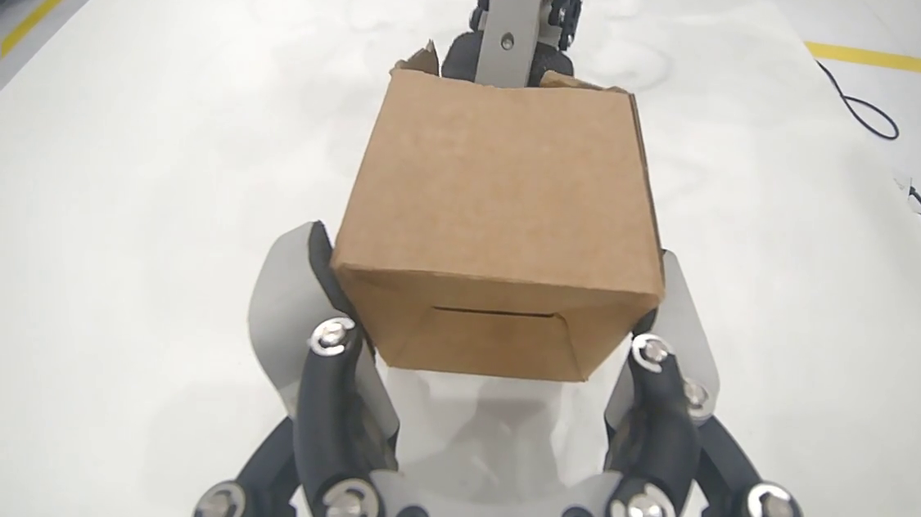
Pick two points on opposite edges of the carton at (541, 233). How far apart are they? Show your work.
Real size: about 7.8 cm
Opposite edges: (345, 212), (658, 246)
Size in the image = sqrt((658 - 345)^2 + (246 - 212)^2) = 315 px
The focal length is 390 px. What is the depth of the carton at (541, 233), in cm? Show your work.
Depth = focal length * real size / size in the image = 390 * 7.8 / 315 = 9.7 cm
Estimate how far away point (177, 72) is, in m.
0.244
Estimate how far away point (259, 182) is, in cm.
20.3
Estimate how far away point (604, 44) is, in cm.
29.1
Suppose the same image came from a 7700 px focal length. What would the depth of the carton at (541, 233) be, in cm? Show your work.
Depth = focal length * real size / size in the image = 7700 * 7.8 / 315 = 190.7 cm
